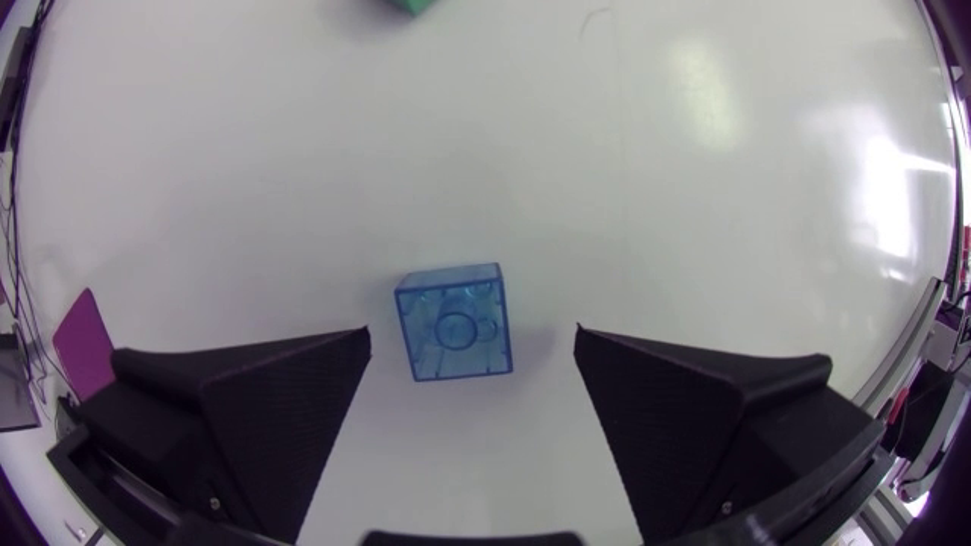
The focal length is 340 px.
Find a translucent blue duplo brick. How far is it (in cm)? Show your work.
Position in the image: (449, 298)
Edges: (402, 329), (507, 317)
Span in the image = sqrt((507 - 402)^2 + (329 - 317)^2) = 106 px
Physical span: about 3.3 cm
Distance = focal length * physical span / span in the image = 340 * 3.3 / 106 = 10.6 cm
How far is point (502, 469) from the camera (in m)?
0.138
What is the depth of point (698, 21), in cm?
9.6
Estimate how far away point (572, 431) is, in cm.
13.2
